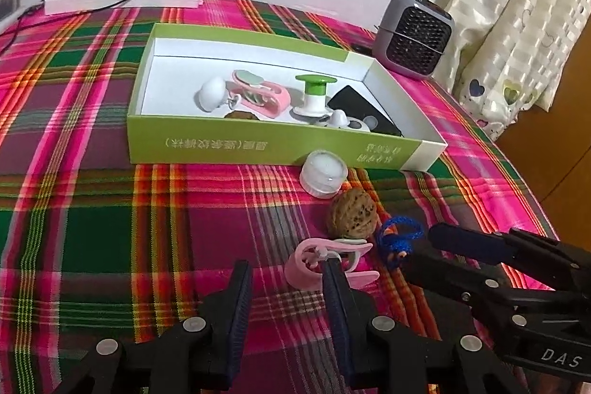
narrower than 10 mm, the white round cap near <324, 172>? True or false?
false
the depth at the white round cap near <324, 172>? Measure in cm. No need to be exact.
17 cm
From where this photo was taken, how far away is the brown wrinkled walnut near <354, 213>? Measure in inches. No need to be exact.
6 in
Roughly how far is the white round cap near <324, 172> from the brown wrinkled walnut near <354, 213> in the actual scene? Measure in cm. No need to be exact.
3 cm
